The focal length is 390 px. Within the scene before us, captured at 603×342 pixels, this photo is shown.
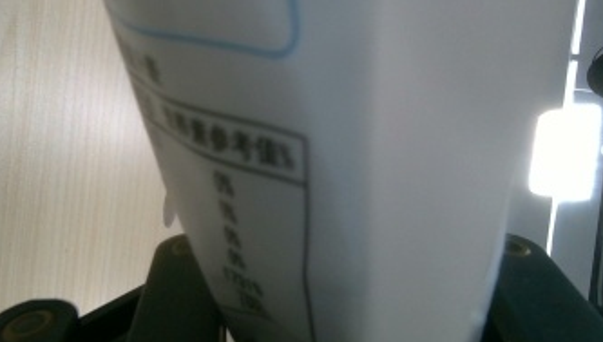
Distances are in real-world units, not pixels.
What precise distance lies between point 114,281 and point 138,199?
0.215ft

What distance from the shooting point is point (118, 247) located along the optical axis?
11.46 inches

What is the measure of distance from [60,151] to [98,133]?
4.0 centimetres

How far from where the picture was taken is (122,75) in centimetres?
26.4

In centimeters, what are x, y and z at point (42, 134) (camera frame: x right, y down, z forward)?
(-12.8, -1.8, 18.8)

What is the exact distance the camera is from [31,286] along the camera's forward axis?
0.634 feet

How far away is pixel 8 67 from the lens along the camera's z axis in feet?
0.523

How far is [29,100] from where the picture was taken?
0.575 ft

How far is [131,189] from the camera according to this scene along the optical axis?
30.4 centimetres

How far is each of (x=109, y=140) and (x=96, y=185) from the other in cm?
3.2

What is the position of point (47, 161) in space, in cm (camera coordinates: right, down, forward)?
(-12.9, -0.5, 19.5)

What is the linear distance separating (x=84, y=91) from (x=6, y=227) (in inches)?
3.40

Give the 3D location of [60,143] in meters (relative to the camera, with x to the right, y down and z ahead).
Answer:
(-0.128, -0.015, 0.204)

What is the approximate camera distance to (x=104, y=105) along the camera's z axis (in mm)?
245

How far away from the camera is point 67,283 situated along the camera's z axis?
0.227m

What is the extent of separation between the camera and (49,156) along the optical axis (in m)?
0.196

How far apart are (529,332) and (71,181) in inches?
9.02
